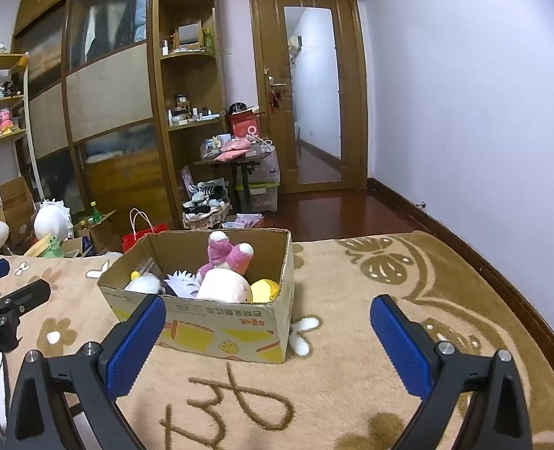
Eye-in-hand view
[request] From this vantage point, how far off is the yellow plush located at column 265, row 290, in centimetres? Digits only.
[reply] 28.9
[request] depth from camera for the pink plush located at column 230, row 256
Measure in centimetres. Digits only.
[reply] 31.5
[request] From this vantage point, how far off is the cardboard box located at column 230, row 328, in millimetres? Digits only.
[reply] 235
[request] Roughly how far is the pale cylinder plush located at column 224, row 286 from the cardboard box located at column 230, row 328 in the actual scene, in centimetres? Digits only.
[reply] 4.6
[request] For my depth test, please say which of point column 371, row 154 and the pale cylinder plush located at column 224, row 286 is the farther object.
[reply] point column 371, row 154
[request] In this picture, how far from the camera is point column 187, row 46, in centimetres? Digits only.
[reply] 106.3
